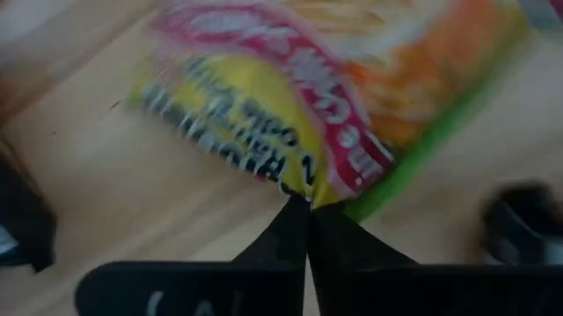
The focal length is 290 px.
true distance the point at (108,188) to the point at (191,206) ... 3.9 cm
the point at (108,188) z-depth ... 12.9 cm
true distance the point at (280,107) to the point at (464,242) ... 10.0 cm
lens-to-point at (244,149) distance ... 10.8 cm
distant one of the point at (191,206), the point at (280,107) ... the point at (191,206)
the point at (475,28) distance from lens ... 11.4 cm
